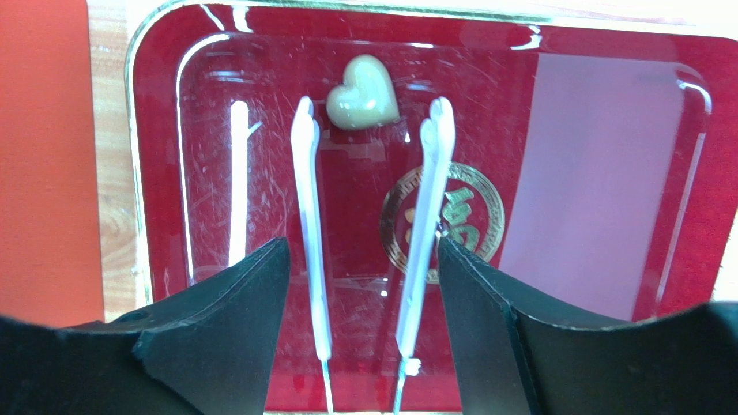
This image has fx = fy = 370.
Which is at a greater distance from the camera, the spot at pixel column 537, row 316 or the spot at pixel column 666, row 261? The spot at pixel column 666, row 261.
How distant is the spot at pixel column 708, row 123 from the spot at pixel column 380, row 181? About 14.5 centimetres.
Is the spot at pixel column 393, row 228 more distant from the camera than 10 centimetres? Return a boolean. True
What depth would a depth sensor at the camera report for the spot at pixel column 117, row 223? About 15.8 centimetres.
Compute the norm of the vector from the spot at pixel column 393, row 228 to the spot at pixel column 537, row 316. About 9.6 centimetres.
The spot at pixel column 708, row 123 — depth? About 16.0 centimetres.
Distance of the spot at pixel column 380, row 181 from the lens? About 15.8 centimetres.
